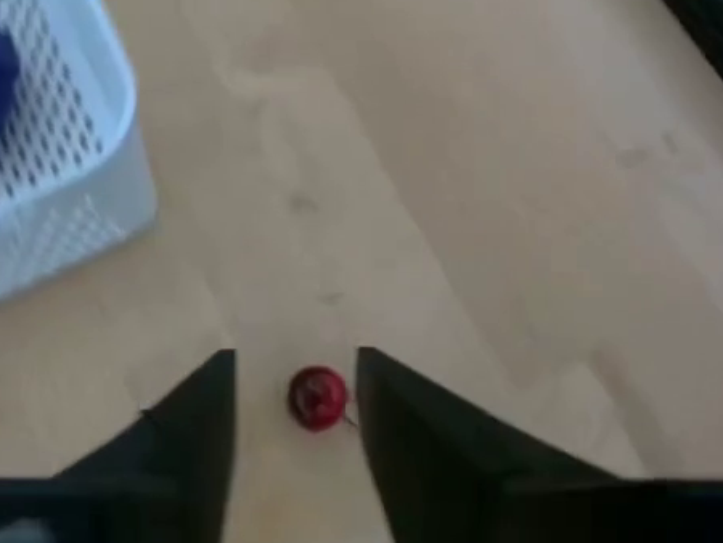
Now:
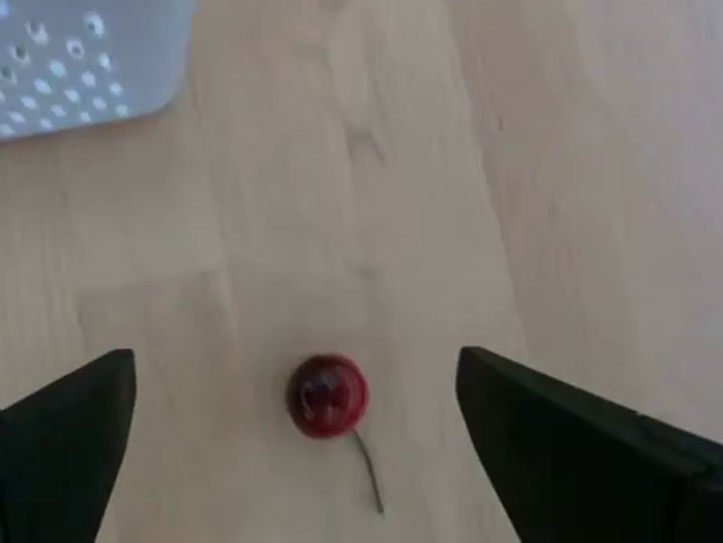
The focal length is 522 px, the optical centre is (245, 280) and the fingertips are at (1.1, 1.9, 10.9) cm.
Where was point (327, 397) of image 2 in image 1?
[316, 399]
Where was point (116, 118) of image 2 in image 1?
[118, 239]
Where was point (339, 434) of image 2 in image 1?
[334, 423]
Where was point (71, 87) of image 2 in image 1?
[84, 232]
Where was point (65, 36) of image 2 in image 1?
[73, 209]
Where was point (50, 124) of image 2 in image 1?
[75, 257]
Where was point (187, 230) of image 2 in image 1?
[190, 302]
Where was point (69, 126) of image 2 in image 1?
[88, 254]
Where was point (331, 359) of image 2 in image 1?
[312, 369]
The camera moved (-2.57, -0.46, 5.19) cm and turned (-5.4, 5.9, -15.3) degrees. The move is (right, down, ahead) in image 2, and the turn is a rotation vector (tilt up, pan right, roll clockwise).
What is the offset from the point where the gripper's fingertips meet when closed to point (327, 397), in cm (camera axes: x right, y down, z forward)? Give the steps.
Same point in image 1: (316, 399)
Lens distortion: small
With the camera's turn undone = (316, 399) rotated by (5.4, -5.9, 15.3) degrees = (235, 355)
Shift in x = 235 − 327 = -92 px
Pixels from centre = 235 − 245 = -10 px
Depth = (focal length × move right − pixels from centre × move ahead) / shift = (522 × (-2.57) − (-10) × 5.19) / (-92) = (-1341.54 − (-51.9)) / (-92) = -1289.64 / (-92) = 14.0 cm
Right of the camera = (x − centre x) × depth / focal length = (327 − 245) × 14.0 / 522 = 2.2 cm
Down from the camera = (y − centre y) × depth / focal length = (397 − 280) × 14.0 / 522 = 3.1 cm
Offset = (right, down, depth) − fingertips = (2.2, 3.1, 14.0) − (1.1, 1.9, 10.9) = (1.1, 1.2, 3.1) cm
Between the fingers? no
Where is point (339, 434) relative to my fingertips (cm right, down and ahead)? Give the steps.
Same point in image 1: (334, 423)
Lens distortion: small
With the camera's turn undone = (334, 423) rotated by (5.4, -5.9, 15.3) degrees = (246, 382)
Shift in x = 246 − 339 = -93 px
Pixels from centre = 246 − 245 = 1 px
Depth = (focal length × move right − pixels from centre × move ahead) / shift = (522 × (-2.57) − 1 × 5.19) / (-93) = (-1341.54 − 5.19) / (-93) = -1346.73 / (-93) = 14.5 cm
Right of the camera = (x − centre x) × depth / focal length = (339 − 245) × 14.5 / 522 = 2.6 cm
Down from the camera = (y − centre y) × depth / focal length = (434 − 280) × 14.5 / 522 = 4.3 cm
Offset = (right, down, depth) − fingertips = (2.6, 4.3, 14.5) − (1.1, 1.9, 10.9) = (1.5, 2.4, 3.6) cm
Between the fingers? no
